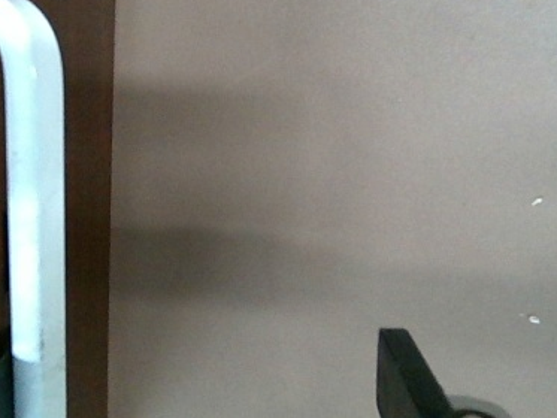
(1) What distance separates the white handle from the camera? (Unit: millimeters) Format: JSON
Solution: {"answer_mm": 128}
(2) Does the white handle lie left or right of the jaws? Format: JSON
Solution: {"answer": "left"}
